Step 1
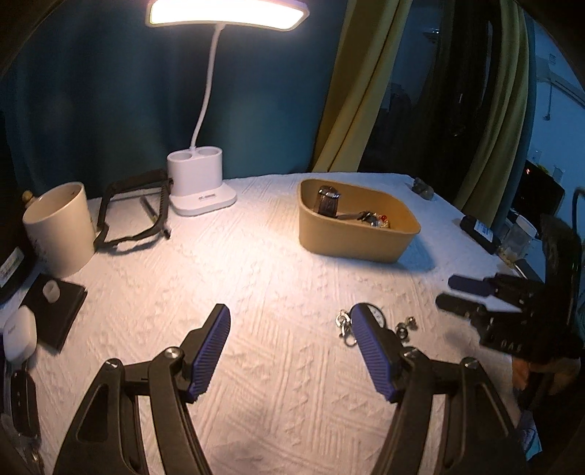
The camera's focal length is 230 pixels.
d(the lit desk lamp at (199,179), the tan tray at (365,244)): 26.1 centimeters.
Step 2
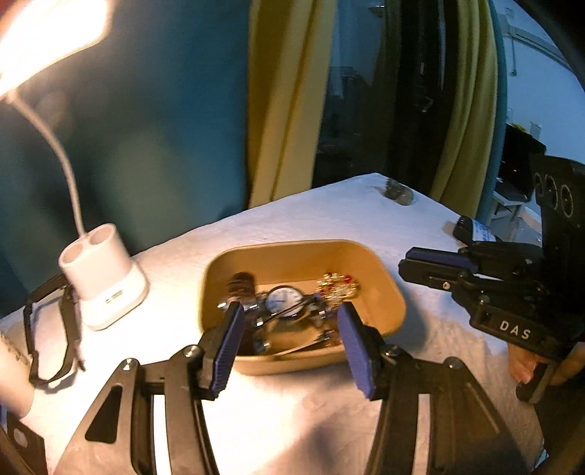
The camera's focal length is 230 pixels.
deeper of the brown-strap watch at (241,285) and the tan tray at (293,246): The tan tray.
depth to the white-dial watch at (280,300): 22.3 centimeters.
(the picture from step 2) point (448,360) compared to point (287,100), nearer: Point (448,360).
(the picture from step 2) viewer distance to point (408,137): 80.0 centimeters.
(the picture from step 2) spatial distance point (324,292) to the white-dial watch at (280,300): 4.5 centimeters.
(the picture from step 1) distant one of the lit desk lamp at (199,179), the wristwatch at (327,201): The lit desk lamp.
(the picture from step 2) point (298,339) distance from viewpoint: 19.7 centimeters.
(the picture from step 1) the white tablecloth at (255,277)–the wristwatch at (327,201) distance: 11.7 centimeters.
